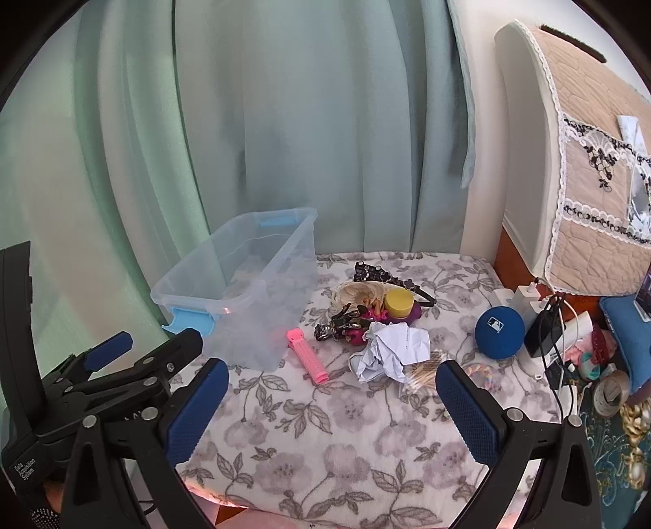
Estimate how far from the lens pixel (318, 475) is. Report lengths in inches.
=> About 9.1 in.
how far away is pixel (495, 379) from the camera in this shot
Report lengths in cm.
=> That's 28.6 cm.
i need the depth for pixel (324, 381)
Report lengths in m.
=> The depth is 0.342 m.
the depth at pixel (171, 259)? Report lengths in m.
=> Estimated at 0.481 m.
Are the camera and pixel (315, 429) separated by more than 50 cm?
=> no
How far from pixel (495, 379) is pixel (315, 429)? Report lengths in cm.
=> Just about 26.2 cm.
